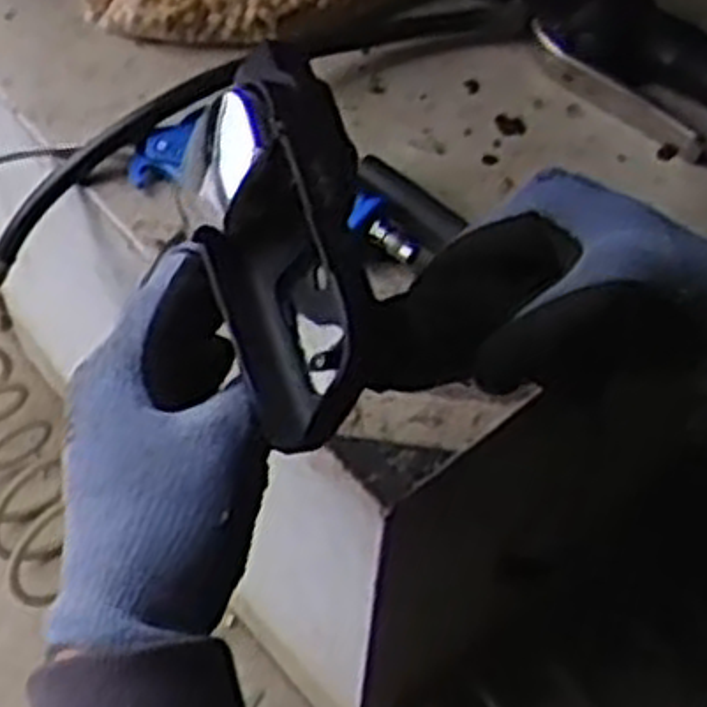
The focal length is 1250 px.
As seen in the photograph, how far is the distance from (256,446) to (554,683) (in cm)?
55.4

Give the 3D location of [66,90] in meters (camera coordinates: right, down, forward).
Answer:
(-0.152, -0.139, 0.654)

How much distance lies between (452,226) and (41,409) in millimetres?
499

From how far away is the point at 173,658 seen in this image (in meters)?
0.37

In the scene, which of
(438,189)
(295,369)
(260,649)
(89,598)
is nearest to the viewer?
(89,598)

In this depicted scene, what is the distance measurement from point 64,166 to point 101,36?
0.09 meters

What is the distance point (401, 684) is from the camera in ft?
2.81

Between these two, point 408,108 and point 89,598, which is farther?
point 408,108

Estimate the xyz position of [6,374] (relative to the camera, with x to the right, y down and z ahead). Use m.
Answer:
(-0.274, 0.017, 0.985)

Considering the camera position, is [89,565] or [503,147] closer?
[89,565]

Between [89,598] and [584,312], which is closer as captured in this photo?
[89,598]

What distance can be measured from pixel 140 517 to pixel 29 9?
40.7 cm

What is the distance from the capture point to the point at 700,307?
0.45 meters

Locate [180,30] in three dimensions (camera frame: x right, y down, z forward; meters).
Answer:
(-0.092, -0.172, 0.659)

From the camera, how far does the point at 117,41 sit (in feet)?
2.20

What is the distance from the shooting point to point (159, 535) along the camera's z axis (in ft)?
1.23

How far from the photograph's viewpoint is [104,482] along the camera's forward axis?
38.2cm

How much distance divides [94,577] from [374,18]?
1.290 feet

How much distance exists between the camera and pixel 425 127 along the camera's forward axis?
25.63 inches

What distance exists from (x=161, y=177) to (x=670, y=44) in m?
0.27

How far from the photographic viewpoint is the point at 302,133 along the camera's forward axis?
1.355ft

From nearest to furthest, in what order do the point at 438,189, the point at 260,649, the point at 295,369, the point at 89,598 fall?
the point at 89,598
the point at 295,369
the point at 438,189
the point at 260,649

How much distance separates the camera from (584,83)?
64.9 cm
